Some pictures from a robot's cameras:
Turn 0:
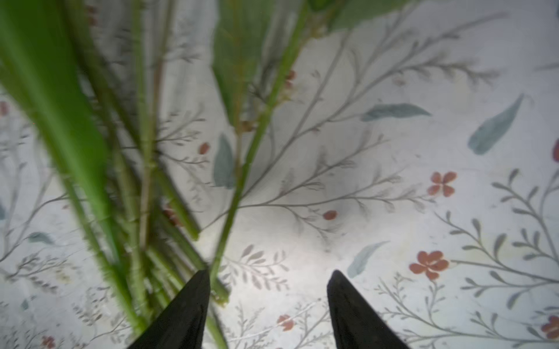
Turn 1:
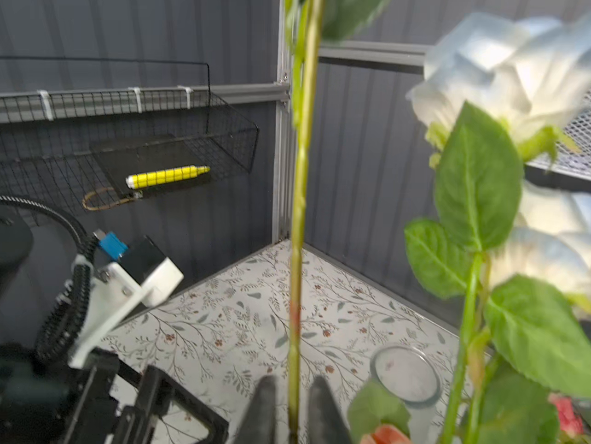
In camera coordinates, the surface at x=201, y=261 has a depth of 75 centimeters.
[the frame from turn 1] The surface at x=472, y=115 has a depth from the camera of 14 centimeters.
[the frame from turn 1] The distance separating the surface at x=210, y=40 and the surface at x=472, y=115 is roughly 58 centimeters.
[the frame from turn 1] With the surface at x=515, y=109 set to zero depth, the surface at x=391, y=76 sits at 47 centimeters.
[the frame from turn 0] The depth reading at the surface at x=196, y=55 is 11 centimeters.
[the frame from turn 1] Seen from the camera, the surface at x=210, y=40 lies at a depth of 58 centimeters.
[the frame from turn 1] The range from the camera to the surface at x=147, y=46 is 51 centimeters.
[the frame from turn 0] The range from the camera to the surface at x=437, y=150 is 11 centimeters.
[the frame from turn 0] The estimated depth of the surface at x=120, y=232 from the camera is 12 centimeters.
